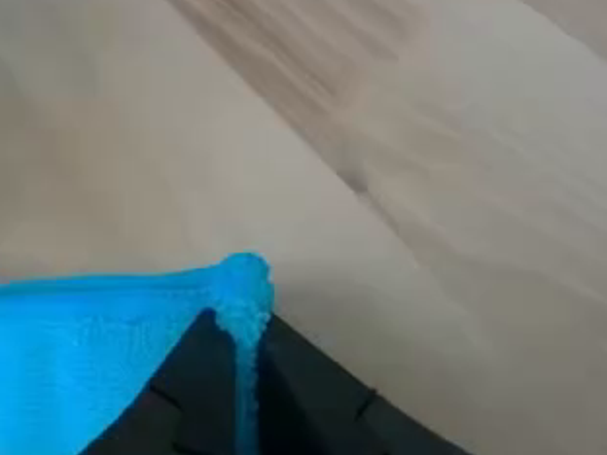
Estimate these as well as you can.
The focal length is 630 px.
Input: What depth does the camera see the surface at [139, 6] at? Answer in a sentence.
Output: Its depth is about 6.2 inches.
Input: Which is closest to the camera between the surface at [131, 267] and the surface at [448, 391]? Answer in a sentence.
Output: Pretty sure it's the surface at [448, 391].
Input: how far apart the surface at [259, 24] and the surface at [139, 6]
Tell me briefly.
Output: approx 1.4 inches
Input: Next, the distance between the surface at [131, 267] and the surface at [6, 422]. Tell me briefly.
Output: roughly 1.8 inches
